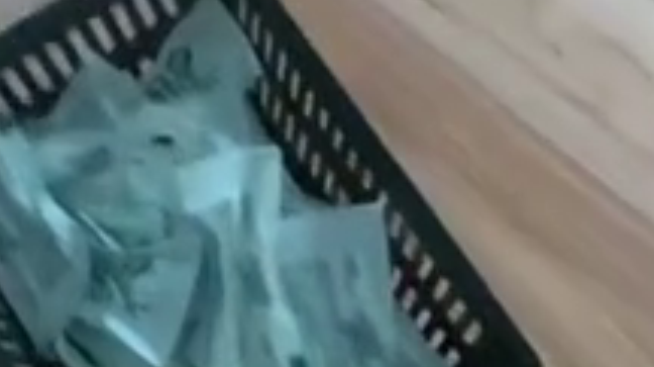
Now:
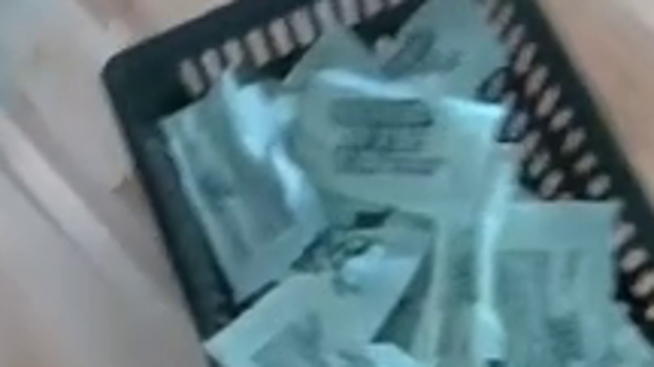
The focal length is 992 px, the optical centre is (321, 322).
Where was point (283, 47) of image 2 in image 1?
[42, 83]
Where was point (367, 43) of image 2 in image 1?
[128, 68]
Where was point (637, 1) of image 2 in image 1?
[398, 4]
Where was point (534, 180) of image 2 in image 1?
[299, 190]
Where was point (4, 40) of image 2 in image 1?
out of view
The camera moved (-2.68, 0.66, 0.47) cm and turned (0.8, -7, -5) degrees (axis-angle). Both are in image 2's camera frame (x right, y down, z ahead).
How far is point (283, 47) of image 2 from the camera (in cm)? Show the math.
In image 1: (42, 83)
Lens distortion: small
Without the rotation = (42, 83) rotated by (-0.8, 7, 5) degrees = (190, 86)
Parallax in x = 190 - 283 = -93 px
Pixels from centre = 190 - 321 = -131 px
Depth = (focal length × move right - pixels from centre × move ahead) / parallax = (992 × (-2.68) - (-131) × 0.47) / (-93) = (-2658.56 - (-61.57)) / (-93) = -2596.99 / (-93) = 27.9 cm
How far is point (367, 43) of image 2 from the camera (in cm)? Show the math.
In image 1: (128, 68)
Lens distortion: small
Without the rotation = (128, 68) rotated by (-0.8, 7, 5) degrees = (273, 76)
Parallax in x = 273 - 367 = -94 px
Pixels from centre = 273 - 321 = -48 px
Depth = (focal length × move right - pixels from centre × move ahead) / parallax = (992 × (-2.68) - (-48) × 0.47) / (-94) = (-2658.56 - (-22.56)) / (-94) = -2636 / (-94) = 28.0 cm
